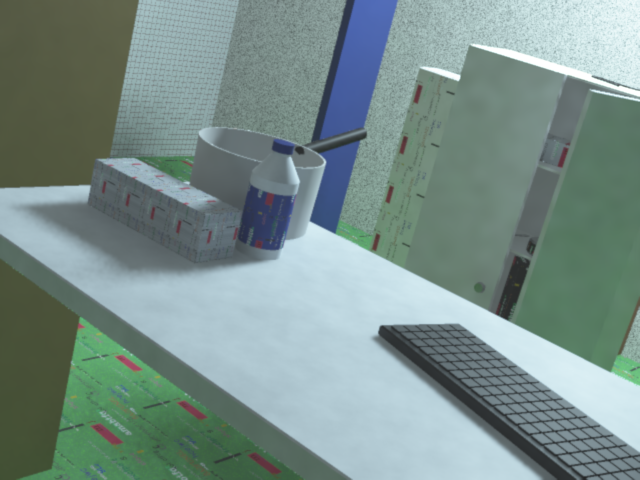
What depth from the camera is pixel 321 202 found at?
3600 millimetres

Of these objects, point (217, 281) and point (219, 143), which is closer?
point (217, 281)

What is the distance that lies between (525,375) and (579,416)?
0.091 metres

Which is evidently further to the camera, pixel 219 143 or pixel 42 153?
pixel 42 153

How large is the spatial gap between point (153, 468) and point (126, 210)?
1079mm

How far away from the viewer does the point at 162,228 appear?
1.249m

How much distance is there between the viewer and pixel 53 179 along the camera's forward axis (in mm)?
1795

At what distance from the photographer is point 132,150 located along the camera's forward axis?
15.532 feet

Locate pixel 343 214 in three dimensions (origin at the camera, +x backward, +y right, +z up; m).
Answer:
(-4.578, 0.115, 0.125)

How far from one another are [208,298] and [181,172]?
11.970 feet

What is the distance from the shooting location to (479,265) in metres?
2.315

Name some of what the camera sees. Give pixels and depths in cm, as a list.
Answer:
- bottle (269, 204): 127.4 cm
- keyboard (516, 403): 101.6 cm

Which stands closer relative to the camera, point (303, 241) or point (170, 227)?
point (170, 227)

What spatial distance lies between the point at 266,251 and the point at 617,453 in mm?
547

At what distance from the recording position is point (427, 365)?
41.99 inches

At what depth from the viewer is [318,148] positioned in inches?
60.51

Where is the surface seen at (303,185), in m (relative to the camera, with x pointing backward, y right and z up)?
(-1.385, -0.024, 0.081)

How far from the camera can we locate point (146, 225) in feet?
4.156
